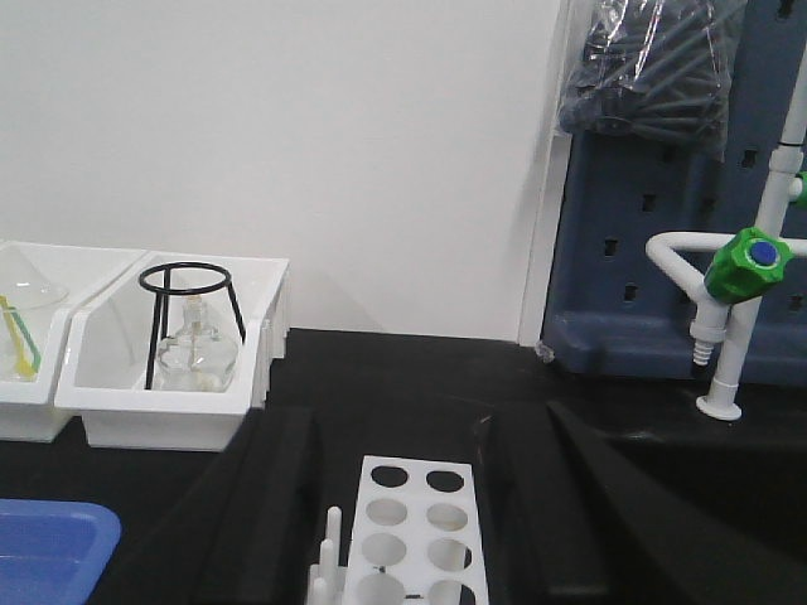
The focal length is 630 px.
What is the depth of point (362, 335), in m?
0.789
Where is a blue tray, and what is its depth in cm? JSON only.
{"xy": [57, 545], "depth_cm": 41.8}
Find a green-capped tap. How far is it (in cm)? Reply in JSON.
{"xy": [747, 267], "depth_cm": 40.9}
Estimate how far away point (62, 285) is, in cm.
70.6
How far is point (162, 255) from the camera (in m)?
0.694
